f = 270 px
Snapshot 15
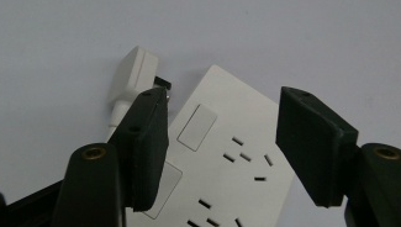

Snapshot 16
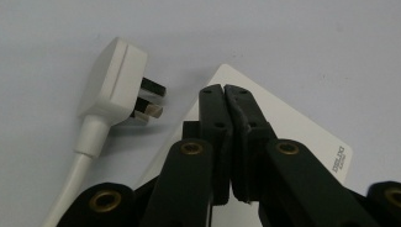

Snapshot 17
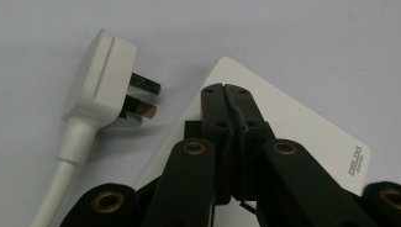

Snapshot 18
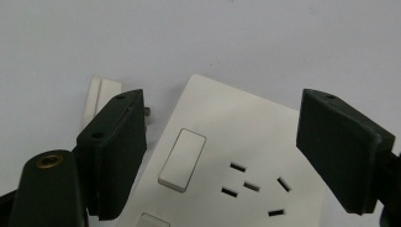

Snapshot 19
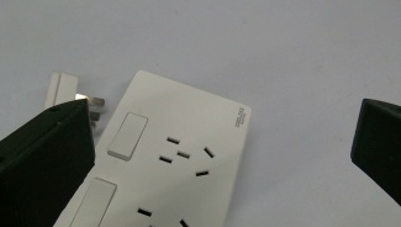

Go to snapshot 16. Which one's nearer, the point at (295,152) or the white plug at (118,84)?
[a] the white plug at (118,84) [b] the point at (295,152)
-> b
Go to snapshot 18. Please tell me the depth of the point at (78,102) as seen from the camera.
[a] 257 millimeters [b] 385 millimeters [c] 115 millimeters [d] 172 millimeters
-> d
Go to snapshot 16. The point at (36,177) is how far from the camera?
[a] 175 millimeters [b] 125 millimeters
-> b
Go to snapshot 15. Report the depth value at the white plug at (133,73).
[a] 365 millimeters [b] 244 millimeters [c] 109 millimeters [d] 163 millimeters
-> d
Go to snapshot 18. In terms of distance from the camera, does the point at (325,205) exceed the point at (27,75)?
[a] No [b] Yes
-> a
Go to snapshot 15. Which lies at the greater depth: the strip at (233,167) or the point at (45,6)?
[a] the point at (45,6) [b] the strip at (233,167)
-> a
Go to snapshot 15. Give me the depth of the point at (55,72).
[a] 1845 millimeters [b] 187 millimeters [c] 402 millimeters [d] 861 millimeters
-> b
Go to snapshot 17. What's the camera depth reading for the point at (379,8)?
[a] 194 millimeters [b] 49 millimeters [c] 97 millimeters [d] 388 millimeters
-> a
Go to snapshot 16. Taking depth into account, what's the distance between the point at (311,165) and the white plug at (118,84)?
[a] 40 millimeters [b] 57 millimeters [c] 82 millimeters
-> c
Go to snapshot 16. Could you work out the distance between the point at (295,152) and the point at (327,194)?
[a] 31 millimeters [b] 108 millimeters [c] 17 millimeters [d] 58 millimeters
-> c
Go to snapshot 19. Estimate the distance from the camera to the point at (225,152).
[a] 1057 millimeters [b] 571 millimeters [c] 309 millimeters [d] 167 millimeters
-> d
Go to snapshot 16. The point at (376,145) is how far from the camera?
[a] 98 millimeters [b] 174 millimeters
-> b
